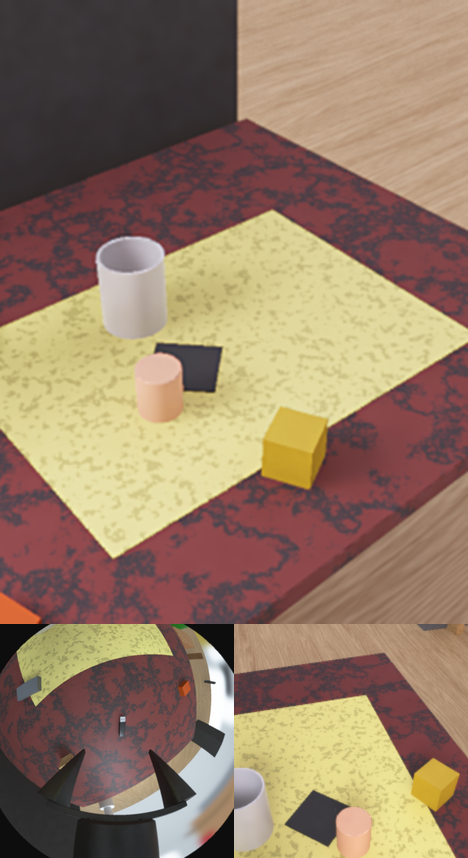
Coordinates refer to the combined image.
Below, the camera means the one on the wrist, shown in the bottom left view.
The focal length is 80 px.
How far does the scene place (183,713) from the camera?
239mm

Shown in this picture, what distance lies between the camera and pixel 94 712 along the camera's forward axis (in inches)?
6.17

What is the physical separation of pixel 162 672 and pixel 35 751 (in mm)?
395

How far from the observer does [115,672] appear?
0.419 feet

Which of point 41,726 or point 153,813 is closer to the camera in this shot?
point 153,813

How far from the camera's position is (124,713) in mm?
177

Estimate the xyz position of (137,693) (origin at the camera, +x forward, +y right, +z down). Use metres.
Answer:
(0.163, 0.046, -0.105)

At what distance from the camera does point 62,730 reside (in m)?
0.15

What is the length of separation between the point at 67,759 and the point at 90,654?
8.90 inches

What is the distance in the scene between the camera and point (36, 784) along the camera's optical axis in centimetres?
18.6

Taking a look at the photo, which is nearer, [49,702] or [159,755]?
[49,702]

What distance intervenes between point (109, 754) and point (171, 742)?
0.816ft

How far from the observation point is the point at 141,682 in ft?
0.50

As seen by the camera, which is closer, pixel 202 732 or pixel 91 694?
pixel 91 694

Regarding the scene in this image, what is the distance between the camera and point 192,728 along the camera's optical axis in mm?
314

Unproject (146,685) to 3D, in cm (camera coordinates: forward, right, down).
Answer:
(15.7, 6.8, -13.0)

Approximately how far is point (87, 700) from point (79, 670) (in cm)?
6.6
